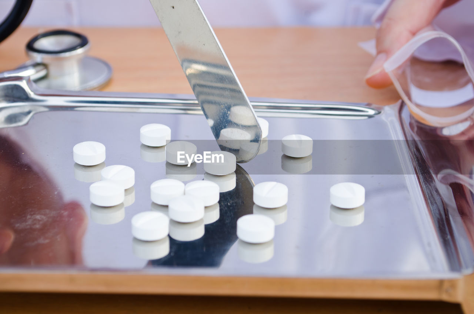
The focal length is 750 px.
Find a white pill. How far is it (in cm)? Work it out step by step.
Pixel: (255, 229)
Edges: (237, 227), (274, 230)
Apparent size = √((274 - 237)² + (230 - 227)²) = 37 px
Real size ≈ 1.2 cm
Distance from the camera = focal length × real size / apparent size = 750 × 1.2 / 37 = 24.3 cm
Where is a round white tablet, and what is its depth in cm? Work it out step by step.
Pixel: (150, 226)
Edges: (132, 226), (169, 225)
Apparent size = √((169 - 132)² + (226 - 225)²) = 37 px
Real size ≈ 1.2 cm
Distance from the camera = focal length × real size / apparent size = 750 × 1.2 / 37 = 24.3 cm
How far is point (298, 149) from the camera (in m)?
0.295
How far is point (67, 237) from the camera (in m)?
0.242
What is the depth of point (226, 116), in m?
0.292
